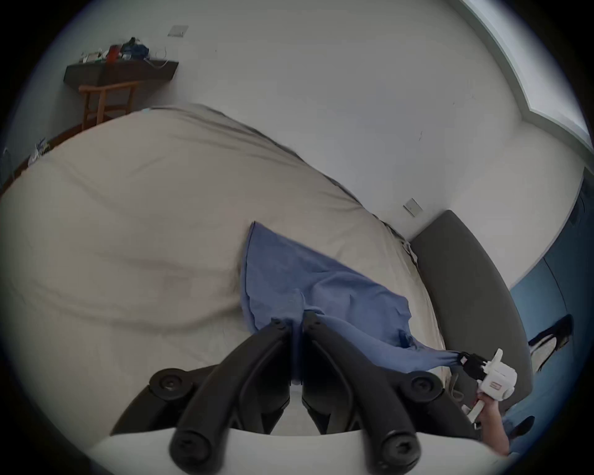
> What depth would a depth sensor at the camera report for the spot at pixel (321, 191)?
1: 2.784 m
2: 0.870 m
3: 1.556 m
2
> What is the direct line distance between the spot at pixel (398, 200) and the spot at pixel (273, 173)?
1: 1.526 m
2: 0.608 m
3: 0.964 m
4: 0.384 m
3
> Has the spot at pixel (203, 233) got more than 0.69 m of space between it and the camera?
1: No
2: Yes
1
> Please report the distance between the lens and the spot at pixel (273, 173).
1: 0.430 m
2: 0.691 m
2
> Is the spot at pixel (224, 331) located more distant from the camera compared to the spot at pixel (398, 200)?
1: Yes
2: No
2
